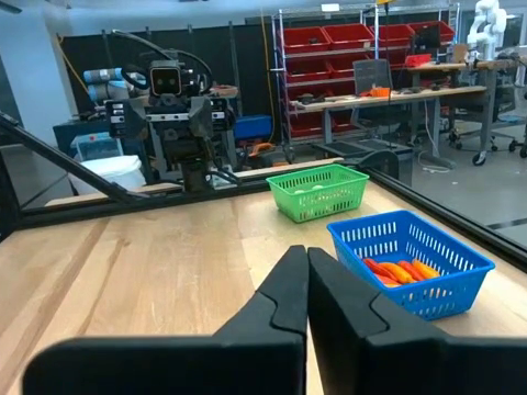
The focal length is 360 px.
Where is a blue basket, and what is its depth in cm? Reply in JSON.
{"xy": [391, 236], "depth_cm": 45.6}
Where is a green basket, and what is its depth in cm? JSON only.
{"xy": [343, 188], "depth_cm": 59.1}
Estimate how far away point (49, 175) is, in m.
3.440
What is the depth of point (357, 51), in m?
3.842
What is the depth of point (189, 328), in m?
0.369
